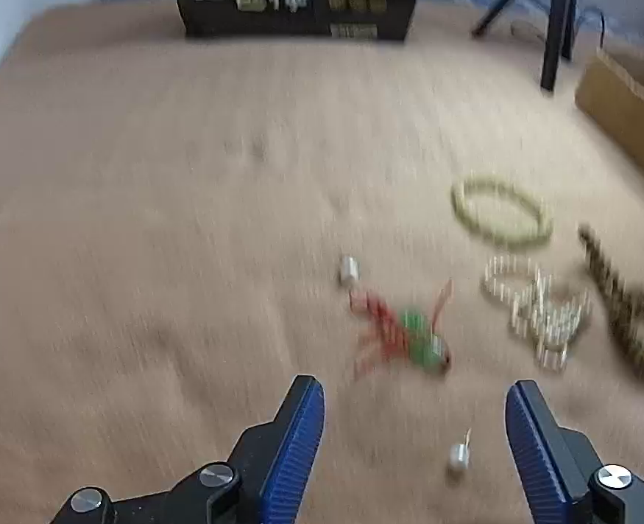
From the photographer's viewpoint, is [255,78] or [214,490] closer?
[214,490]

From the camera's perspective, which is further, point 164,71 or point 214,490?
point 164,71

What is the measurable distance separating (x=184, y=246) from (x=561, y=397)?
0.203m

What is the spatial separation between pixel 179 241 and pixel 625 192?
0.309 metres

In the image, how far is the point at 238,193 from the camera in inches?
10.27

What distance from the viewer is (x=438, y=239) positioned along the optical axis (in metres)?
0.243

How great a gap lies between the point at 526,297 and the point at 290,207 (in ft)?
0.453

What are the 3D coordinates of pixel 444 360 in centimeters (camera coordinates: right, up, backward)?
(5.4, -4.4, -19.5)

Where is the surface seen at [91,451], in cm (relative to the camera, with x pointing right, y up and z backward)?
(-10.2, -7.7, -16.3)

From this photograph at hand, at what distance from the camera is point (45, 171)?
27.2 centimetres

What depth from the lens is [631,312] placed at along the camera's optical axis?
8.09 inches

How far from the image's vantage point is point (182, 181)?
266mm

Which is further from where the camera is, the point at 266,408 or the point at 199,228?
the point at 199,228

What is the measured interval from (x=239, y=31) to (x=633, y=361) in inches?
16.99

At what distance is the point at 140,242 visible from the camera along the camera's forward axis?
0.235m

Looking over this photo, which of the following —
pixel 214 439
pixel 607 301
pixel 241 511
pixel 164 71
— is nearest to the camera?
pixel 241 511

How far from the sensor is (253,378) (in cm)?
18.9

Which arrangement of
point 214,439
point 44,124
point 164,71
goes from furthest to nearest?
point 164,71
point 44,124
point 214,439

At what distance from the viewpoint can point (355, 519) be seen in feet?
0.499

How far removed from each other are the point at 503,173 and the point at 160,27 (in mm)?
392

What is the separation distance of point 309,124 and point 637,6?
6.657 feet

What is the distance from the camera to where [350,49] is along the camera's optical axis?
40.3 centimetres

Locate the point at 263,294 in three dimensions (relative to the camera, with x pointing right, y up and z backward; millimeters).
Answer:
(-28, -15, -216)
